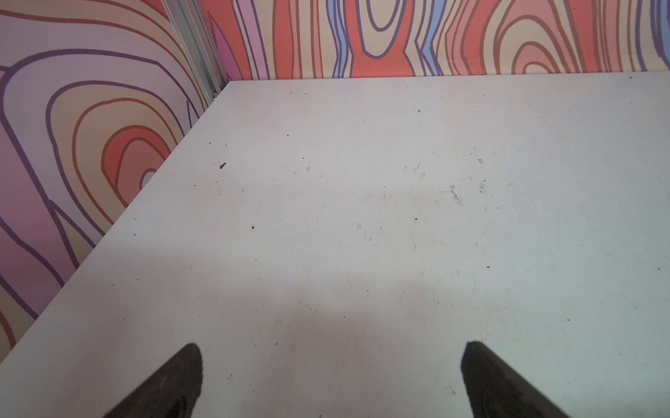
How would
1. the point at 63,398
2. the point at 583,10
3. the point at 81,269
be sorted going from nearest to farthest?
the point at 63,398 → the point at 81,269 → the point at 583,10

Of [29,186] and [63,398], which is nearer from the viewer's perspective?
[63,398]

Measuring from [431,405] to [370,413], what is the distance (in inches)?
1.27

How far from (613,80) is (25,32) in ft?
1.915

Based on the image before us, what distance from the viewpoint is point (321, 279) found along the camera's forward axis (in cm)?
19.4

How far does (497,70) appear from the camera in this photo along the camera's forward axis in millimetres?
379

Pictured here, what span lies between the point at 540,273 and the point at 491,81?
25.6 cm

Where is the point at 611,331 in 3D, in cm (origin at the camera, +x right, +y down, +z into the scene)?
(15.8, 6.6, 15.6)

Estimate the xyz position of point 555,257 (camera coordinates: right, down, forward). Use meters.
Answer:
(0.152, 0.031, 0.187)

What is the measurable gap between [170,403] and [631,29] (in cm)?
54.1

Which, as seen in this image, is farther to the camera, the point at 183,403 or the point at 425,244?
the point at 425,244

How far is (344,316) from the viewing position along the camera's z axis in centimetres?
17.5

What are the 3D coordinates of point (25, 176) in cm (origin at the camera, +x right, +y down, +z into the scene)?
(-26.3, -2.6, 22.4)

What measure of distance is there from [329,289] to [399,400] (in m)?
0.072

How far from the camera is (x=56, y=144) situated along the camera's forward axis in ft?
0.803

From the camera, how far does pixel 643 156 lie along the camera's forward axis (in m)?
0.236

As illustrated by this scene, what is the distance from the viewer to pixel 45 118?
235 millimetres

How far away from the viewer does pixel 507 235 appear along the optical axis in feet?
0.662

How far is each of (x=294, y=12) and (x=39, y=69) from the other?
0.284m

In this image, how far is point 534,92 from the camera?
0.316m

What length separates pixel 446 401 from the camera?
14.3cm

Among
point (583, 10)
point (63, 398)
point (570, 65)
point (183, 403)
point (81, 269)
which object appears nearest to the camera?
point (183, 403)

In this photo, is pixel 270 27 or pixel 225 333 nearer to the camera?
pixel 225 333
